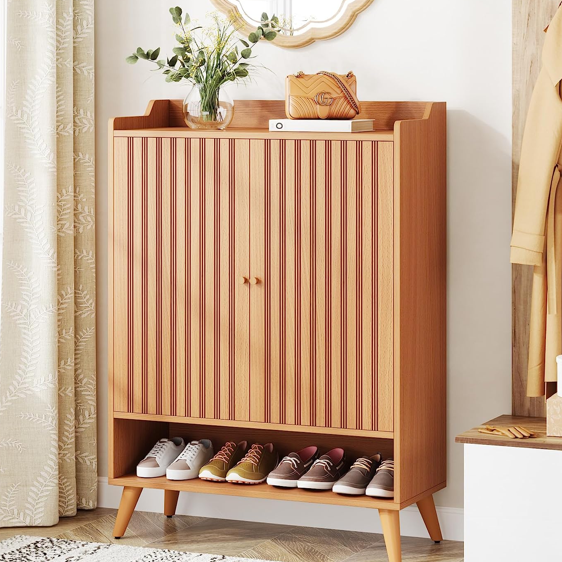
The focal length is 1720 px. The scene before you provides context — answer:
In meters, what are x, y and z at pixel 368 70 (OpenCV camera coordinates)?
(0.28, -0.67, 5.52)

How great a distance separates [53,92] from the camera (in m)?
5.57

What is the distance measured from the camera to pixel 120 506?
5436 millimetres

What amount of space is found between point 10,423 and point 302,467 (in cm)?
101

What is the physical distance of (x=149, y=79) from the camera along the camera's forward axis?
5.91 m

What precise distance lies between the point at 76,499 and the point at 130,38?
5.25 feet

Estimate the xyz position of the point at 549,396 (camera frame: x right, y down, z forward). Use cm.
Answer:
(80, 35, 514)

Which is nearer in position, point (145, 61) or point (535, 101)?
point (535, 101)

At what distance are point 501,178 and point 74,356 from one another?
1.61 metres

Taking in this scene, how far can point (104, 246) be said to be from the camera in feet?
19.9

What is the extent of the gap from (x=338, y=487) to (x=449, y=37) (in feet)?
4.72

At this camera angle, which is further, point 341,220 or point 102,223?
point 102,223

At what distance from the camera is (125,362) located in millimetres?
5304

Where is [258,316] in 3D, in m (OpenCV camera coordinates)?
(-0.07, 0.10, 5.06)

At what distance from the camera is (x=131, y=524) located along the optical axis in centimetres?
573

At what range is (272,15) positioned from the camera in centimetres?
564

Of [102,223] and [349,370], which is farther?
[102,223]

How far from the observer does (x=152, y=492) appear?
6012mm

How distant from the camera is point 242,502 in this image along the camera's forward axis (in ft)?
19.2

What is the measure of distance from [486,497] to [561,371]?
15.9 inches

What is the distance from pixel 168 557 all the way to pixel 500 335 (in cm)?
123
